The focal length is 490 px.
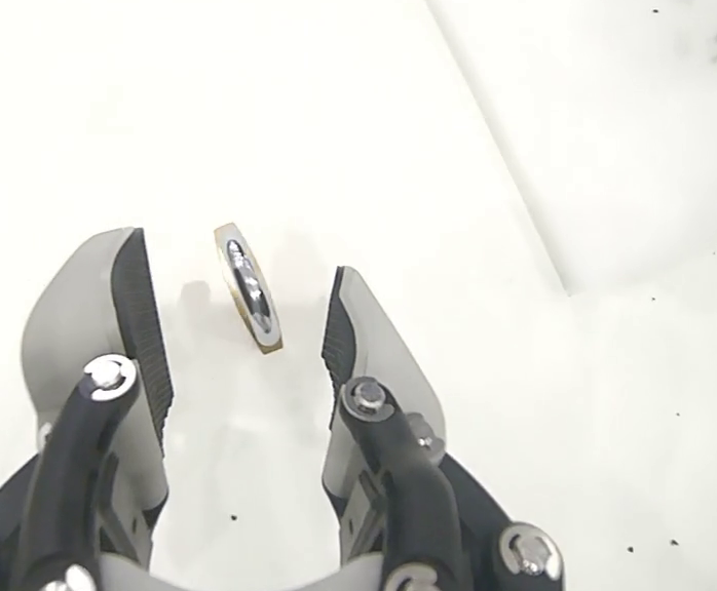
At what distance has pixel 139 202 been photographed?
0.177 m

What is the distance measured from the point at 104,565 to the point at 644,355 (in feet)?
0.732

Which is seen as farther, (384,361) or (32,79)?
(32,79)

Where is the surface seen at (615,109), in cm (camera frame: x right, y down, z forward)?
(10.5, -7.7, 22.2)

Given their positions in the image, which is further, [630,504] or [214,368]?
[630,504]

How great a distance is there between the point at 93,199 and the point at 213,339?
0.072 meters

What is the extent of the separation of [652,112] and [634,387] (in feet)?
0.375

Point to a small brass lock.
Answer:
[250, 302]

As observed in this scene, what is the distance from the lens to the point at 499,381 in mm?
211

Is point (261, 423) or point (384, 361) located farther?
point (261, 423)

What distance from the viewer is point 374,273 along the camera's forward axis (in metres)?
0.199

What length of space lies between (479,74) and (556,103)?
34mm

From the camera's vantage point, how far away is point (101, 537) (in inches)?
2.55

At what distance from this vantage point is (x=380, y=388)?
9.6cm

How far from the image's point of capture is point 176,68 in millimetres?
180

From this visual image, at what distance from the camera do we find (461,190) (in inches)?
8.15

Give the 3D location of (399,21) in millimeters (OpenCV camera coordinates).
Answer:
(17, -111, 201)

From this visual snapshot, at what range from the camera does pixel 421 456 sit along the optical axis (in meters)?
0.084
